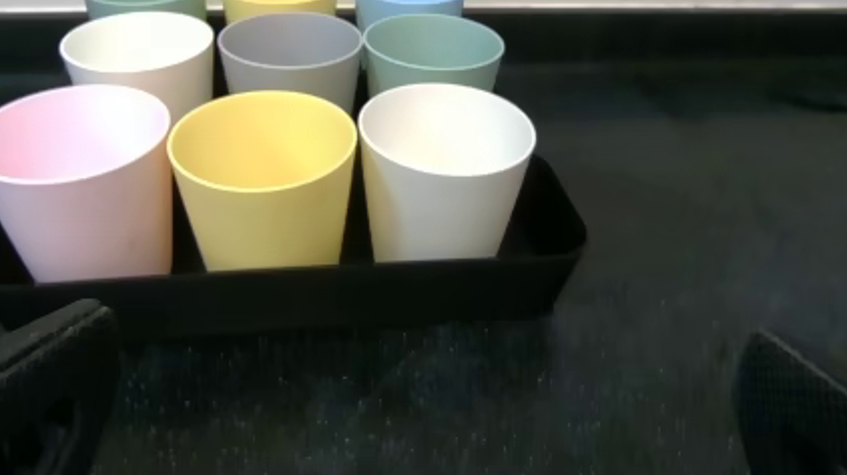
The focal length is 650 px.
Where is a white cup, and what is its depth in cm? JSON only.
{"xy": [450, 139], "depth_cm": 30.9}
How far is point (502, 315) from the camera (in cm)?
29.5
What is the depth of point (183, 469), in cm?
23.2
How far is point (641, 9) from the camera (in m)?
0.521
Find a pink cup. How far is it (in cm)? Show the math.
Position in the image: (67, 155)
Opposite edges: (63, 88), (77, 278)
Size in the image = sqrt((77 - 63)^2 + (278 - 88)^2) = 191 px
Real size: about 8.1 cm
Depth = focal length * real size / size in the image = 650 * 8.1 / 191 = 27.6 cm
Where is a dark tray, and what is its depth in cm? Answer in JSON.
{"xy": [356, 293], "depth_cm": 27.2}
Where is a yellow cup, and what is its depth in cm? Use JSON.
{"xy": [261, 145], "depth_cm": 29.4}
